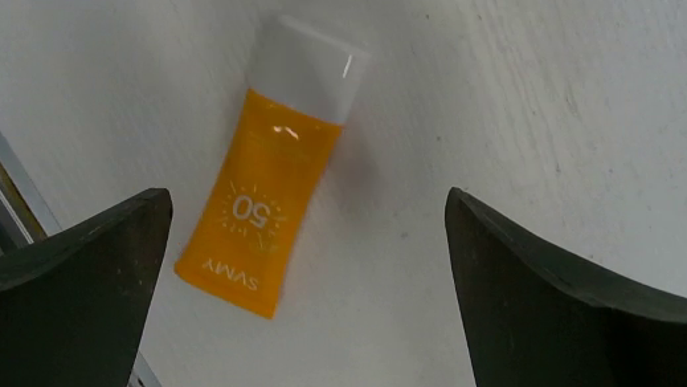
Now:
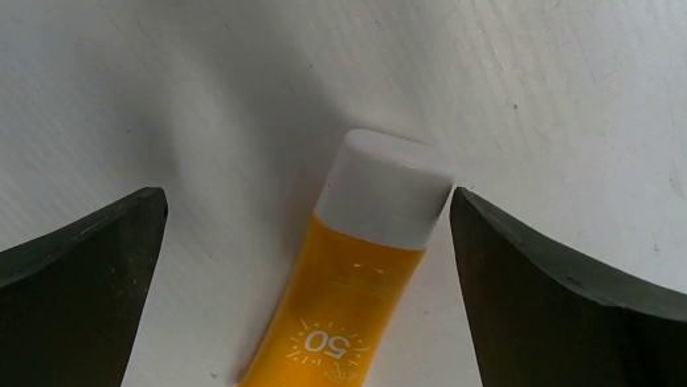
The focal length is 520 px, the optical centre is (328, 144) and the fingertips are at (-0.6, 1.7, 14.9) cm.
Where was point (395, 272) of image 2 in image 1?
[311, 140]
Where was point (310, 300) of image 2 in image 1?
[238, 161]
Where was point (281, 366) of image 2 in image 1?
[212, 233]
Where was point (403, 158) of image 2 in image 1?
[327, 39]
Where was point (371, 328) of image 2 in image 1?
[289, 196]
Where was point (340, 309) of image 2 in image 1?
[263, 173]
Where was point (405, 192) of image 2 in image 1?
[326, 66]
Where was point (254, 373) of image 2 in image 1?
[191, 242]
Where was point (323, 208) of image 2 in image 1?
[254, 74]
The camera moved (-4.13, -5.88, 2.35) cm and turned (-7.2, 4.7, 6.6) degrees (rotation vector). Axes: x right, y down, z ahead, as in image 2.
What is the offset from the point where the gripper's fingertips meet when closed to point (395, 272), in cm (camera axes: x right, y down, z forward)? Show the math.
Same point in image 1: (311, 140)
Lens distortion: small
Without the rotation = (311, 140) rotated by (7.2, -4.7, -6.6) degrees = (264, 79)
Parallax in y = 79 - 272 = -193 px
Pixels from centre = 79 - 144 = -65 px
Depth = (focal length * move down - pixels from centre * move ahead) / parallax = (520 * (-5.88) - (-65) * 2.35) / (-193) = (-3057.6 - (-152.75)) / (-193) = -2904.85 / (-193) = 15.1 cm
Right of the camera = (x - centre x) * depth / focal length = (395 - 328) * 15.1 / 520 = 1.9 cm
Down from the camera = (y - centre y) * depth / focal length = (272 - 144) * 15.1 / 520 = 3.7 cm
From the fingertips = (right, down, depth) - fingertips = (1.9, 3.7, 15.1) - (-0.6, 1.7, 14.9) = (2.5, 2.0, 0.2) cm
If I closed now, would that point be between the fingertips? maybe
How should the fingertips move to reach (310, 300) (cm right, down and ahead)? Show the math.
Same point in image 1: (238, 161)
Lens distortion: small
Without the rotation = (238, 161) rotated by (7.2, -4.7, -6.6) degrees = (192, 108)
Parallax in y = 108 - 300 = -192 px
Pixels from centre = 108 - 144 = -36 px
Depth = (focal length * move down - pixels from centre * move ahead) / parallax = (520 * (-5.88) - (-36) * 2.35) / (-192) = (-3057.6 - (-84.6)) / (-192) = -2973 / (-192) = 15.5 cm
Right of the camera = (x - centre x) * depth / focal length = (310 - 328) * 15.5 / 520 = -0.5 cm
Down from the camera = (y - centre y) * depth / focal length = (300 - 144) * 15.5 / 520 = 4.7 cm
From the fingertips = (right, down, depth) - fingertips = (-0.5, 4.7, 15.5) - (-0.6, 1.7, 14.9) = (0.1, 3.0, 0.6) cm
If I closed now, would that point be between the fingertips? no
